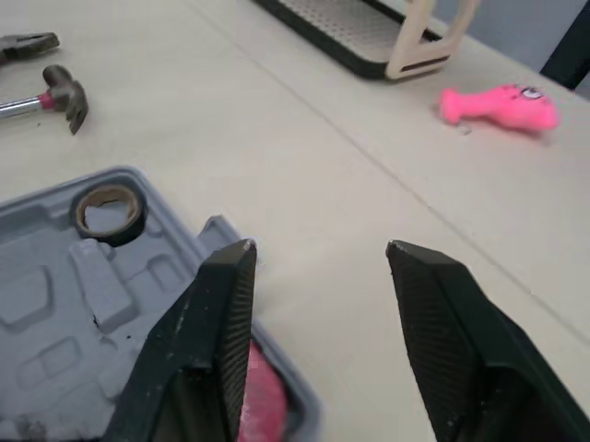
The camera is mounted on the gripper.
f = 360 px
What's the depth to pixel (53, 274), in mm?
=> 193 mm
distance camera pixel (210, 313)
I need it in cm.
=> 6.6 cm
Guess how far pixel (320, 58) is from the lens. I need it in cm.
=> 40.8 cm
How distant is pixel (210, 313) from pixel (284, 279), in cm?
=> 15.3 cm
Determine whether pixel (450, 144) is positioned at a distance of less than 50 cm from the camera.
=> yes
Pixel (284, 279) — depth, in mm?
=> 217 mm
